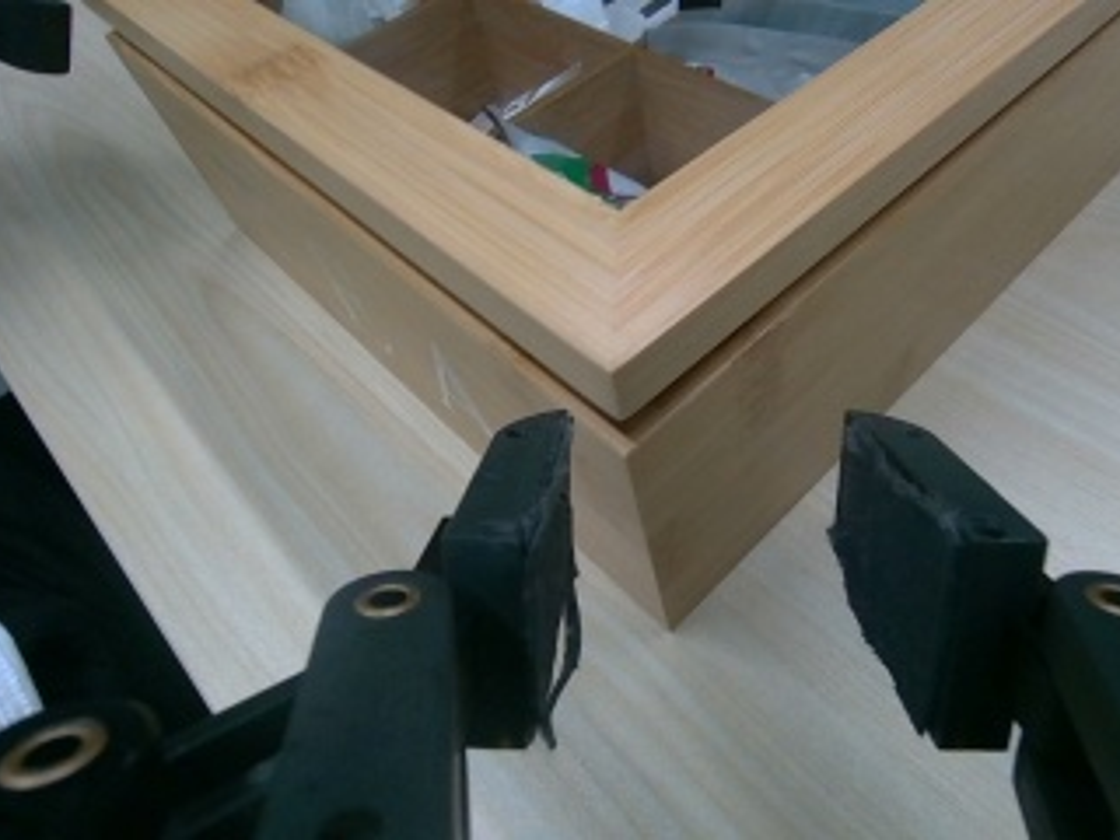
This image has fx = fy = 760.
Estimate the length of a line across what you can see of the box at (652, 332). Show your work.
Actual size ≈ 12.7 cm
Opposite edges: (652, 57), (652, 614)
Size in the image = 614 - 57 = 557 px
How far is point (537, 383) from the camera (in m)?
0.13
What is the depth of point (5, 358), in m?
0.26
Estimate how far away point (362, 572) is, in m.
0.19
